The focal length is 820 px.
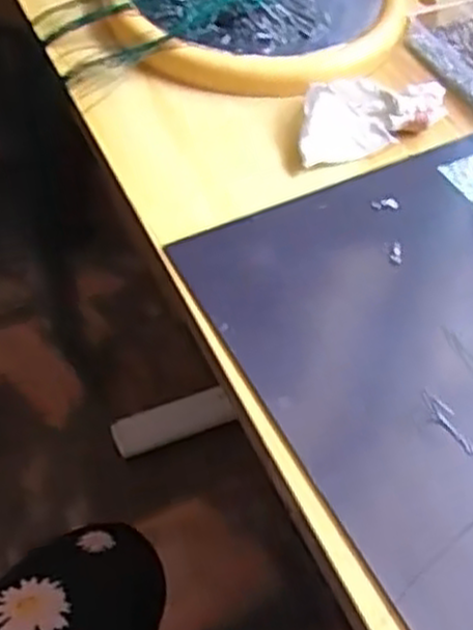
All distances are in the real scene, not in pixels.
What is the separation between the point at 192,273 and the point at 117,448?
884 millimetres

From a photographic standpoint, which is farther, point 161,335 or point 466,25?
point 161,335

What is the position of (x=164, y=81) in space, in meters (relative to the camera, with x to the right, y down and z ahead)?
(-0.040, -0.130, 0.449)

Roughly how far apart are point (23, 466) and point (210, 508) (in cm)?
26.9

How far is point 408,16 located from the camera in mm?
481

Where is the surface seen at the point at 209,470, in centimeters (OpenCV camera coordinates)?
(-3.7, 21.6, 116.9)

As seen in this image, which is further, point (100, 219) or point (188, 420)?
point (100, 219)

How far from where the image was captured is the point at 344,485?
12.08 inches

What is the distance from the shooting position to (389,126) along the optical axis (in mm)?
414

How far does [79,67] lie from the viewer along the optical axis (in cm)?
45.0

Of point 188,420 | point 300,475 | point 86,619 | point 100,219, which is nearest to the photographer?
point 300,475

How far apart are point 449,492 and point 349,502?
0.122 ft

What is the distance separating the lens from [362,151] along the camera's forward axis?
414 millimetres

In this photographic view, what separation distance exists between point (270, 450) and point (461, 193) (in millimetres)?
179

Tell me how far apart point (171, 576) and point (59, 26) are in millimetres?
798

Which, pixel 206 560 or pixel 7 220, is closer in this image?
pixel 206 560

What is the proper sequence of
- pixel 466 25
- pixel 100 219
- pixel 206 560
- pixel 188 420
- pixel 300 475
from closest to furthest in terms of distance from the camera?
pixel 300 475
pixel 466 25
pixel 206 560
pixel 188 420
pixel 100 219

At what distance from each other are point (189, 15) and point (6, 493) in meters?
0.868

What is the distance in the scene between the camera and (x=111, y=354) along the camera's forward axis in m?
1.359

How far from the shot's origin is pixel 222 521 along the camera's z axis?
112.6 centimetres

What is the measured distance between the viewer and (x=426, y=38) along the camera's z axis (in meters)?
0.482

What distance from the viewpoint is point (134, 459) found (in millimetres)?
1189

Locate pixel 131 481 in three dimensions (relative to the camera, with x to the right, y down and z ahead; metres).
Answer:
(-0.146, 0.230, 1.173)
